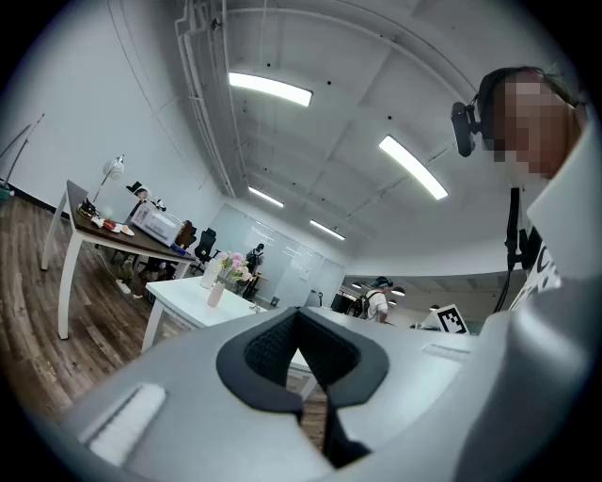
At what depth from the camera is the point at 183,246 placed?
207.5 cm

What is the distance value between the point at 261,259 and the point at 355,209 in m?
3.226

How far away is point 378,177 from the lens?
9.312 ft

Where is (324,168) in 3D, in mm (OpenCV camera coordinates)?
(641, -1809, 3323)

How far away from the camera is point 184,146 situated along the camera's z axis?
228.2cm

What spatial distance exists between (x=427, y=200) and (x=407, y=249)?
132.9 cm

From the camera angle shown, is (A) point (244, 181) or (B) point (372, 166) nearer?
(B) point (372, 166)

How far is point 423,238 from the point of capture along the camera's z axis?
284.7 centimetres

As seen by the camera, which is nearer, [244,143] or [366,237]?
[244,143]

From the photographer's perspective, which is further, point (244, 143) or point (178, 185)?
point (244, 143)

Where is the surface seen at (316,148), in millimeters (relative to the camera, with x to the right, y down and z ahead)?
(392, -2111, 2929)

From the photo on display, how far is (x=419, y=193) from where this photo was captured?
2.534 metres

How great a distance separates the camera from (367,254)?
4.750m

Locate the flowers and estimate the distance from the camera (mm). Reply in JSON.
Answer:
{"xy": [232, 268], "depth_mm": 628}

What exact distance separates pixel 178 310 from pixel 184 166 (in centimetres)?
369.1

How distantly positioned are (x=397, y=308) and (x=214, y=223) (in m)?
7.912

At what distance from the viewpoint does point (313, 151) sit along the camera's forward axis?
9.969 feet

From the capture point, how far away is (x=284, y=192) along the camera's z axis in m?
4.872
